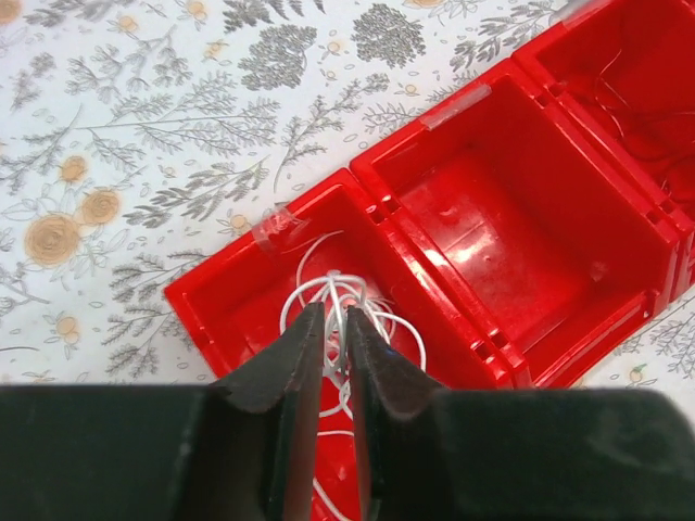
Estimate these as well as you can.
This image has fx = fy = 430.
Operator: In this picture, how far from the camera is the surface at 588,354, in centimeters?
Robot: ~25 centimeters
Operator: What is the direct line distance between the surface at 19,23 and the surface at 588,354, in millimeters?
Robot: ~495 millimeters
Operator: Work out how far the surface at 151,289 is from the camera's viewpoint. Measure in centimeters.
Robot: ~30 centimeters
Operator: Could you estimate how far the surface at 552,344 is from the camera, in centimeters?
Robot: ~27 centimeters
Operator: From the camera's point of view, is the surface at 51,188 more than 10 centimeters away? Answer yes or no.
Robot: Yes
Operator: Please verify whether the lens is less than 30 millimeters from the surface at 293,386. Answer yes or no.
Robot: No
